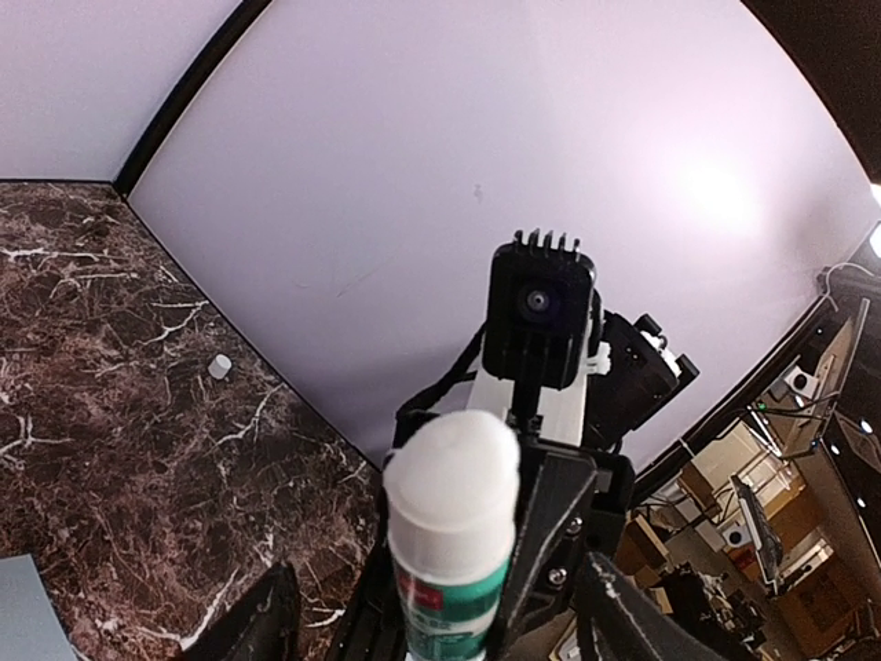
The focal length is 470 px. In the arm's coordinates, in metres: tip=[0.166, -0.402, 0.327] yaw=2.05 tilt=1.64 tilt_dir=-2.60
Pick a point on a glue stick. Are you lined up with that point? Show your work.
Glue stick: at (450, 482)
Going straight down, the gripper lands at: (408, 604)
Gap right in the image ≈ -0.025 m (measured parallel to the ground, though from here the point appears right of the landing spot)
Gap up in the image ≈ -0.013 m (measured parallel to the ground, though from here the point appears above the landing spot)
Image right, in the arm's axes = (cos(yaw), sin(yaw)) = (cos(2.05), sin(2.05)) = (-0.461, 0.887)
Image up, in the arm's axes = (-sin(yaw), cos(yaw)) = (-0.887, -0.461)
Move = gap right × image right + gap up × image up = -0.025 × (-0.461, 0.887) + (-0.013) × (-0.887, -0.461) = (0.023, -0.016) m
Target = tip + move = (0.166, -0.402) + (0.023, -0.016) = (0.189, -0.418) m
Length of the move = √(0.023² + (-0.016)²) = 0.028 m
Lined up (within 0.02 m)? 0.028 ≥ 0.02, so no
